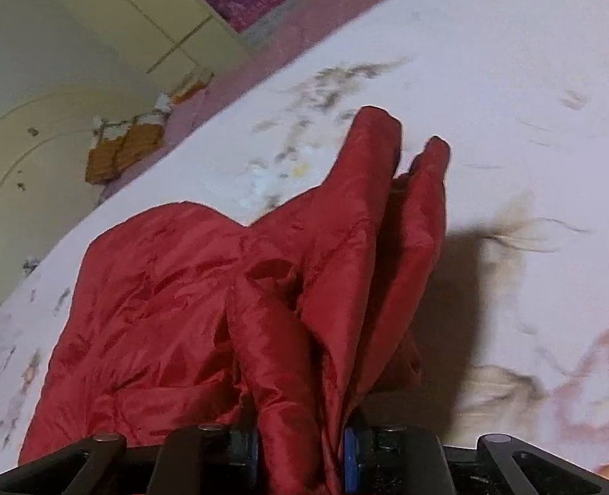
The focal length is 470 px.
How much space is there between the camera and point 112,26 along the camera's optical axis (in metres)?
2.383

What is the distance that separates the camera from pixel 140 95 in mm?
2517

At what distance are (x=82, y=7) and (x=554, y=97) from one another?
9.129 feet

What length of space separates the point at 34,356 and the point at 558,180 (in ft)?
2.355

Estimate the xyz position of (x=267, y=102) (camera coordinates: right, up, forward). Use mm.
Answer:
(-48, 190, 603)

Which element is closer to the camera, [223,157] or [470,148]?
[470,148]

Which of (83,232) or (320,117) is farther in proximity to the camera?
(83,232)

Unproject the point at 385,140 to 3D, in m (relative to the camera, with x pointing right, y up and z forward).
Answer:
(0.030, 0.040, 0.174)

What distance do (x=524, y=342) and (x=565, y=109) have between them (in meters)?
0.161

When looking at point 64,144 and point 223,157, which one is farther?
point 64,144

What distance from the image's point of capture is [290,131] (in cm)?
50.1

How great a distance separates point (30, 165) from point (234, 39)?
1342mm

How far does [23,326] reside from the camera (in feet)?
2.525

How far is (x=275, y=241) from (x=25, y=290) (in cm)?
96.0

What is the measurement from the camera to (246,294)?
0.473ft

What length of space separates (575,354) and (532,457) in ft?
0.392

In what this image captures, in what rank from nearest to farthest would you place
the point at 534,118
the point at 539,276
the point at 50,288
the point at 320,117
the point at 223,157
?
the point at 539,276, the point at 534,118, the point at 320,117, the point at 223,157, the point at 50,288

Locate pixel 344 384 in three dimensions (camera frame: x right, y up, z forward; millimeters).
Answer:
(10, -35, 119)

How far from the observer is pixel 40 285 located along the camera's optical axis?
32.96 inches

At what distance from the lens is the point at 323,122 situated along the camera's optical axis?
46.7cm

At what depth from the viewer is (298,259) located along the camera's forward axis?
0.160 metres

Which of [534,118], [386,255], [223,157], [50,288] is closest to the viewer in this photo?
[386,255]

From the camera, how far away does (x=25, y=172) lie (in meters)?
1.690
